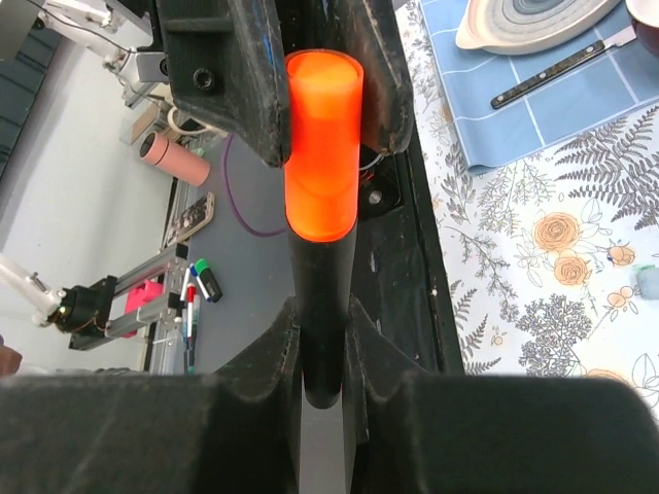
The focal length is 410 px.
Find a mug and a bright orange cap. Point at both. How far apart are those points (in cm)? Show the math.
Mug: pixel (644, 30), depth ≈ 32.0 cm
Bright orange cap: pixel (325, 79), depth ≈ 7.0 cm
Difference across the image ≈ 29.1 cm
Depth difference = 32.0 - 7.0 = 25.0 cm
Straight-line distance = sqrt(difference across the image^2 + depth difference^2) = sqrt(29.1^2 + 25.0^2) = 38.4 cm
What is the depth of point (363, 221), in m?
0.542
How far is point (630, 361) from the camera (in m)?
0.312
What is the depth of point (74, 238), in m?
2.114
